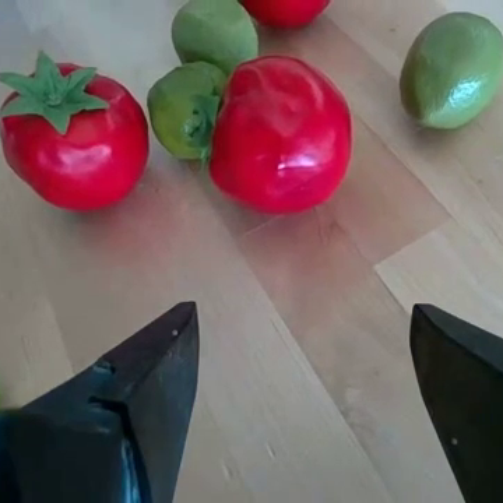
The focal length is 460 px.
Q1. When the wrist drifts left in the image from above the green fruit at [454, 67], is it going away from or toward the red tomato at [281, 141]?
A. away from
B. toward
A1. B.

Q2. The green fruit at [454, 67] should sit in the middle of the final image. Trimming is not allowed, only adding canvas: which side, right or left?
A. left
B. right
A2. B.

